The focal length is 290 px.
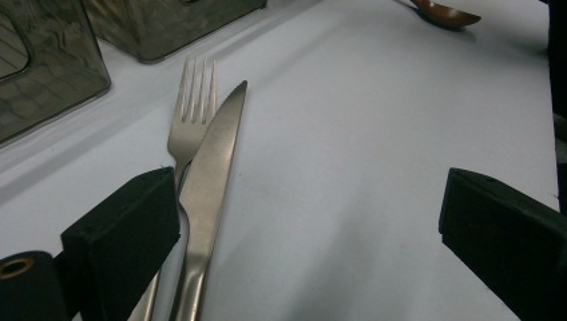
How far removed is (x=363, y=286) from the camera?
129 millimetres

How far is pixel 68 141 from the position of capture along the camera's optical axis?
0.15 metres

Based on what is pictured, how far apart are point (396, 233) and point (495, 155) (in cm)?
10.8

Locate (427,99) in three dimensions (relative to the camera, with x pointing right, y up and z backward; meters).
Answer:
(0.113, 0.048, -0.227)

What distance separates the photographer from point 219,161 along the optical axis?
0.16 meters

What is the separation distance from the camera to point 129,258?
0.216 feet

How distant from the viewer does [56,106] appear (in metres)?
0.16

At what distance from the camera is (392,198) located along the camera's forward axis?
16.2cm

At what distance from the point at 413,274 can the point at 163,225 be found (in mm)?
115

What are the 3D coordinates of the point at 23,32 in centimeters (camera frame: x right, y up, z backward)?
(-11.6, 5.7, -12.9)

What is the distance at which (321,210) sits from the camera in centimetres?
15.0

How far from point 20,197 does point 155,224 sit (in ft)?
0.33

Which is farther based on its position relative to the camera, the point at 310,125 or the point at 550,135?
the point at 550,135

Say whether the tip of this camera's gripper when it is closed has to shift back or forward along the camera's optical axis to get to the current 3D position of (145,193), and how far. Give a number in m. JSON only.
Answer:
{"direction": "back", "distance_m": 0.040}

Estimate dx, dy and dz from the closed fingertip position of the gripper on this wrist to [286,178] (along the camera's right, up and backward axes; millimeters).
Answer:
(-8, -2, -46)

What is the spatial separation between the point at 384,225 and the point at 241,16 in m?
0.22

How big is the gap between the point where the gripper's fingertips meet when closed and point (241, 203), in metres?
0.05

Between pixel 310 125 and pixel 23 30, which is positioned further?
pixel 310 125

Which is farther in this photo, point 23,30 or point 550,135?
point 550,135

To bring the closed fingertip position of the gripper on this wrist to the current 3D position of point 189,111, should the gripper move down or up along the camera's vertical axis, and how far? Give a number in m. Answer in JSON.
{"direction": "up", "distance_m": 0.038}

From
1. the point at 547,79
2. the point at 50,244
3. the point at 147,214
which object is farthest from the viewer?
the point at 547,79

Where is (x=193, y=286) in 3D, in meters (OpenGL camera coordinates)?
(-0.036, -0.051, -0.116)

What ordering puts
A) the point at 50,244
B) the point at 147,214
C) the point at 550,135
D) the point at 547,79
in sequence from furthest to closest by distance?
the point at 547,79, the point at 550,135, the point at 50,244, the point at 147,214

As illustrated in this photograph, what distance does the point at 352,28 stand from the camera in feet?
0.93

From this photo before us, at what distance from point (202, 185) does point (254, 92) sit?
8.2 centimetres

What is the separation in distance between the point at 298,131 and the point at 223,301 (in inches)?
4.18

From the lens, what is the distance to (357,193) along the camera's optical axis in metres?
0.16
